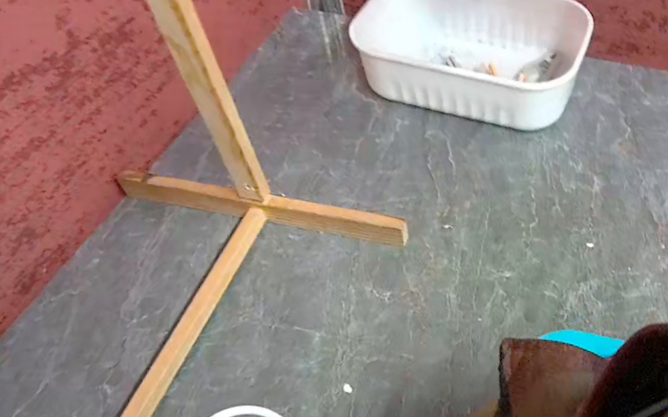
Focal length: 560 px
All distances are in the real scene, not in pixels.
1. How long would a straight line from the spot at (413, 231) to the spot at (172, 410) be?
22.6 centimeters
2. Report the point-to-point distance between the spot at (199, 399) and the spot at (94, 181).
23.1 centimeters
3. What depth does the camera see the spot at (199, 399) at?
45.1 centimeters
